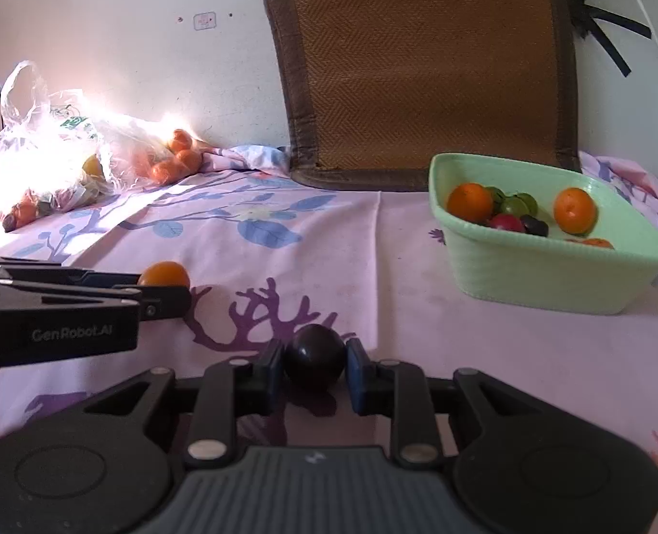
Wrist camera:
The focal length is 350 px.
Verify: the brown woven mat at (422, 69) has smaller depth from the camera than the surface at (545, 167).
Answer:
Nope
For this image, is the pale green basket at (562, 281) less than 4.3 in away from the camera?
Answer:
Nope
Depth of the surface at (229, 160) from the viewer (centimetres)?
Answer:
45.4 cm
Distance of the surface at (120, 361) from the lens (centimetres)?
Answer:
16.5 cm
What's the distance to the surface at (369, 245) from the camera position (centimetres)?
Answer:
25.7 cm
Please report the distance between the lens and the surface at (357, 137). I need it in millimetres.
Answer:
432 mm
